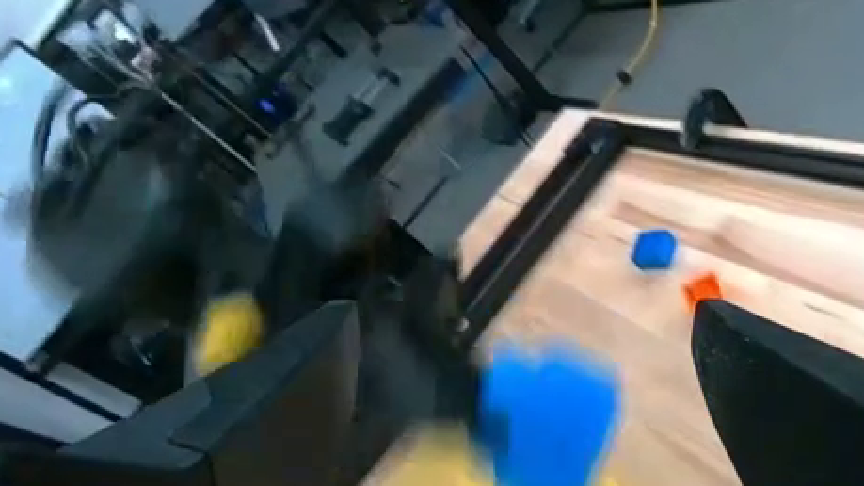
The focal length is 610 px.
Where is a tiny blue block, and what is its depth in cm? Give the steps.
Location: (656, 249)
Edges: (631, 250), (678, 250)
Apparent size = 678 − 631 = 47 px
True size ≈ 4.4 cm
Depth = focal length × true size / apparent size = 610 × 4.4 / 47 = 57.1 cm
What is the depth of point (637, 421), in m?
0.49
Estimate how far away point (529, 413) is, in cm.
25.8
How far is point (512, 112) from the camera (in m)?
3.00
